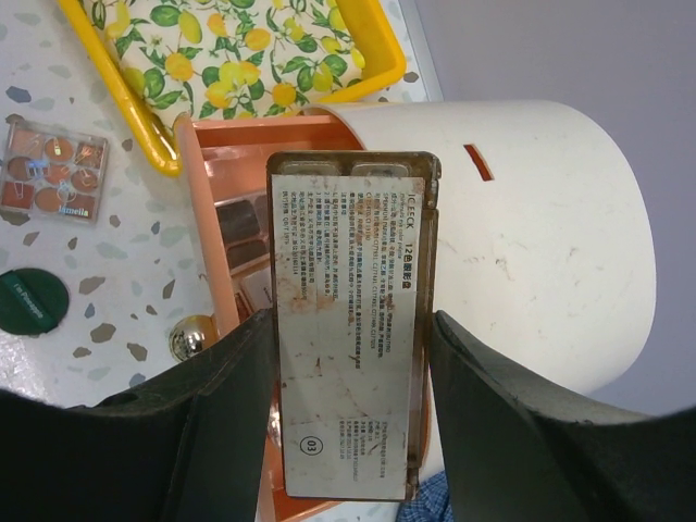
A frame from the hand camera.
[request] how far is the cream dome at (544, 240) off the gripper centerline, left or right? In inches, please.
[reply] 3.6in to the right
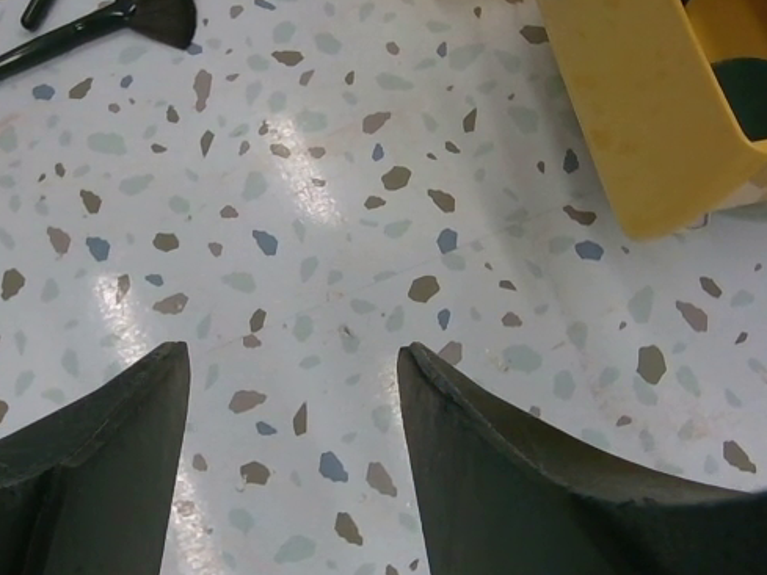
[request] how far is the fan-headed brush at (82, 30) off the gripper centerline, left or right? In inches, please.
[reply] 5.6in to the left
